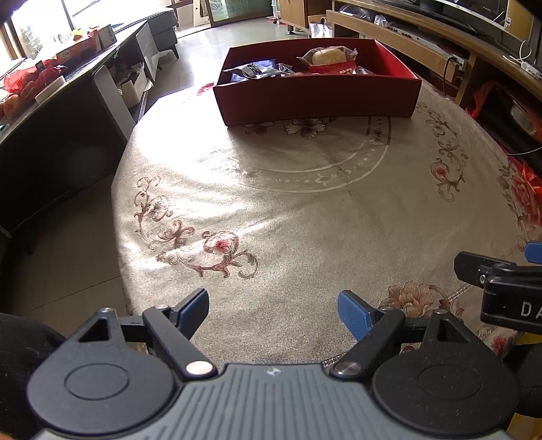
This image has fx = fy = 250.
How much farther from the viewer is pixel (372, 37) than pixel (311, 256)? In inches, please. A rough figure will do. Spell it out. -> fifteen inches
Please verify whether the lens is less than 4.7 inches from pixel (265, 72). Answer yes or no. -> no
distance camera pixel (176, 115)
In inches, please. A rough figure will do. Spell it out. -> fifteen inches
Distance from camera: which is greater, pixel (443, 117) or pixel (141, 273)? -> pixel (443, 117)
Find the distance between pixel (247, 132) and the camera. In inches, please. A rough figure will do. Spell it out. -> thirteen inches
